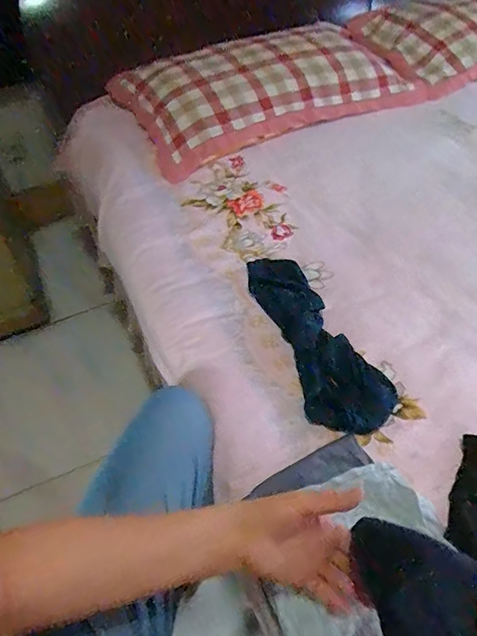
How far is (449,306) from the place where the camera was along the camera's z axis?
0.778 metres

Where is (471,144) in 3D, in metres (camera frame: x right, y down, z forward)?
(0.557, -0.415, 1.082)

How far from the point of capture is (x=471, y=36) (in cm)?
127.2

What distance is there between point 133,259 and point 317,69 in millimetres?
640

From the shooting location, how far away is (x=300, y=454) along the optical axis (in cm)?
62.5

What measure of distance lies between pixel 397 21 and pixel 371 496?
1479 millimetres

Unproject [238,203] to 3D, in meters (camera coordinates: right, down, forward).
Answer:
(0.001, -0.249, 0.978)

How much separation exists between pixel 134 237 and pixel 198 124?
0.312 metres

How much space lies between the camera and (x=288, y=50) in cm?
114.8

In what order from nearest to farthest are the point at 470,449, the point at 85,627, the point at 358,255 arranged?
the point at 85,627, the point at 470,449, the point at 358,255

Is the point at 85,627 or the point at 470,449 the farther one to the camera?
the point at 470,449

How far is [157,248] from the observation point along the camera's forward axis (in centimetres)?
91.6

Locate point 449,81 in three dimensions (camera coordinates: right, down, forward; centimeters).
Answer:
(59.2, -66.2, 126.8)

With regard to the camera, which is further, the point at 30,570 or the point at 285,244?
the point at 285,244

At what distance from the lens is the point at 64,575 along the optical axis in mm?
389

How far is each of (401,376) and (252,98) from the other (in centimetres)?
71.3

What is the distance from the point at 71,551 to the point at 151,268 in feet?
1.936

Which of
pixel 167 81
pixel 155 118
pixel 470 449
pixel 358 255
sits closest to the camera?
pixel 470 449

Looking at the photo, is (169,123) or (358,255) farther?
(169,123)

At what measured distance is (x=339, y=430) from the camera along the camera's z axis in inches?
25.66

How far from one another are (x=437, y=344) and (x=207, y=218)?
1.677 feet

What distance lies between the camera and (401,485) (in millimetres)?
570

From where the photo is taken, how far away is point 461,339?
73.4 centimetres
